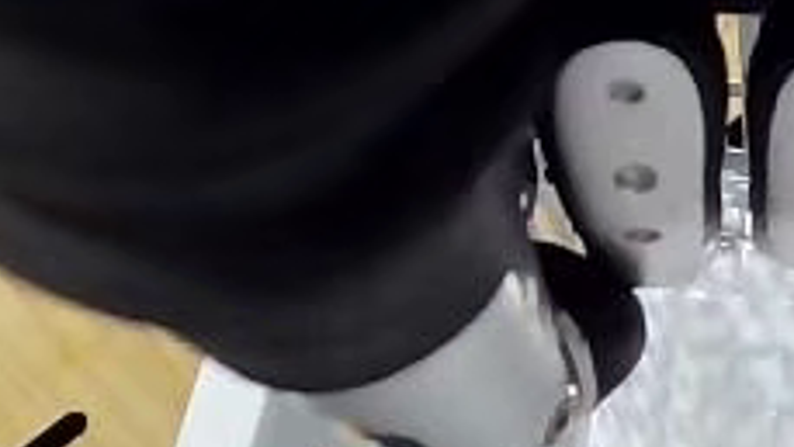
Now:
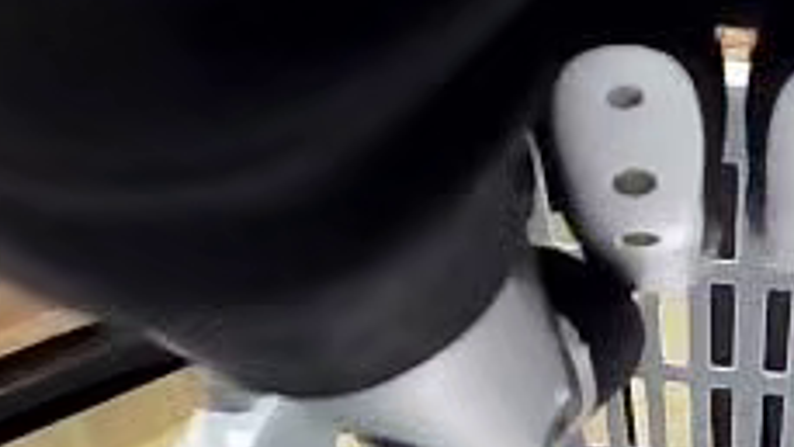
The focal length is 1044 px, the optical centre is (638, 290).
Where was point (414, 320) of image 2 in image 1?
on the gripper
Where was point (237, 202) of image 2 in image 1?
on the gripper
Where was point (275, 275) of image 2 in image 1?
on the gripper
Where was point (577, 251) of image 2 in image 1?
on the gripper
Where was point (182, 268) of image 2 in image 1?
on the gripper
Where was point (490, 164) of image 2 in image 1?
on the gripper
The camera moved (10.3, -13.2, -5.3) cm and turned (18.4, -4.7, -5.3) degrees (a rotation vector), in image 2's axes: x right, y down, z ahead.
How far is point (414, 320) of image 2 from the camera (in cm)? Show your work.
Same point in image 1: it moves with the camera, so can't triangulate
Estimated depth ≈ 7.9 cm
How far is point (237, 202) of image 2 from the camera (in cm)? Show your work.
Same point in image 1: it moves with the camera, so can't triangulate
Estimated depth ≈ 6.3 cm
